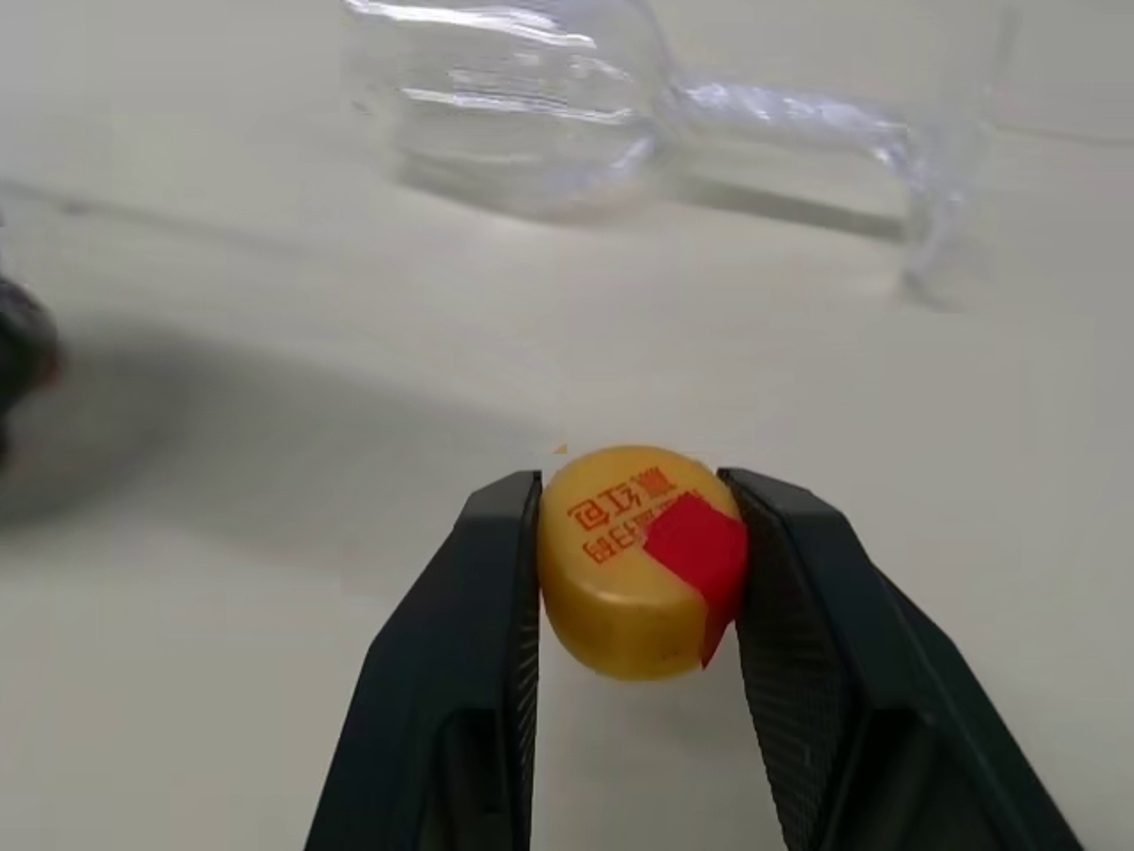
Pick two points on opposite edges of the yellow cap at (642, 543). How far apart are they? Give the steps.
True span ~ 2.9 cm
Opposite edges: (642, 445), (642, 679)
Apparent span = 679 - 445 = 234 px
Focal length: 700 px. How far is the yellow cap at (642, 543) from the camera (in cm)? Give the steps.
Depth = focal length * true span / apparent span = 700 * 2.9 / 234 = 8.7 cm
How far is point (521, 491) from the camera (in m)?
0.088
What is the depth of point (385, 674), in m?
0.063
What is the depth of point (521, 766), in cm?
6.4
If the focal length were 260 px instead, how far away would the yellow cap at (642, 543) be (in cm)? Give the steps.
Depth = focal length * true span / apparent span = 260 * 2.9 / 234 = 3.2 cm
